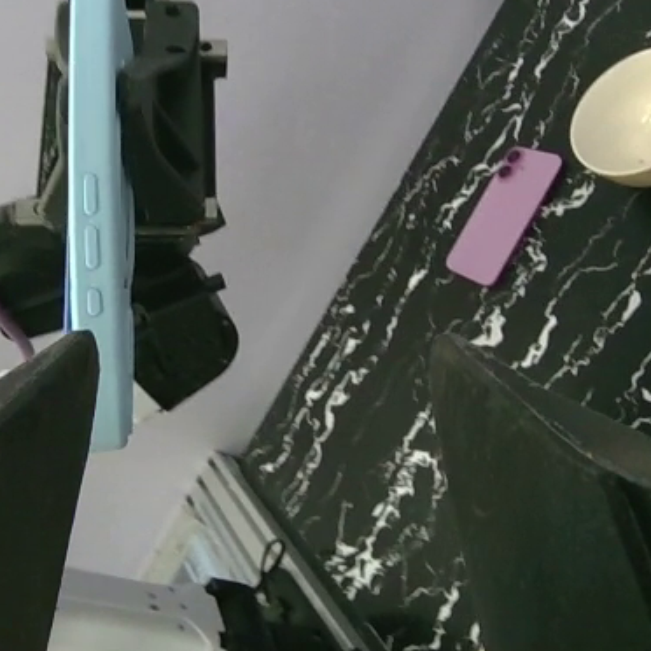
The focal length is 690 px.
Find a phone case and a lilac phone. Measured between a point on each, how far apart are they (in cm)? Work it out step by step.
Phone case: pixel (98, 193), depth ≈ 17.6 cm
Lilac phone: pixel (515, 193), depth ≈ 69.0 cm
Gap in the image plane ≈ 29.5 cm
Depth gap = 69.0 − 17.6 = 51.4 cm
Distance = √(gap in the image plane² + depth gap²) = √(29.5² + 51.4²) = 59.3 cm
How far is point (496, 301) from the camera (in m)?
0.660
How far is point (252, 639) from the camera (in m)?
0.560
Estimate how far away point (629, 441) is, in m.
0.086
